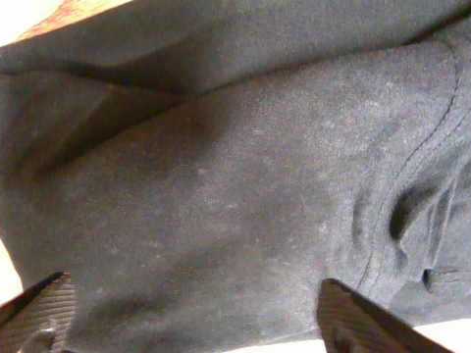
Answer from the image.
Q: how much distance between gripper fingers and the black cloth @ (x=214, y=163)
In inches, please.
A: 1.9 in.
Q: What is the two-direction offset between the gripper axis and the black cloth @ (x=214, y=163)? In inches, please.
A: Right 0.3 in, up 0.9 in.
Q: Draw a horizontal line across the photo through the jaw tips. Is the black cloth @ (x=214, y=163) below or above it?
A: Above.
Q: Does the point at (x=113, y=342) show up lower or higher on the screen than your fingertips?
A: Lower.
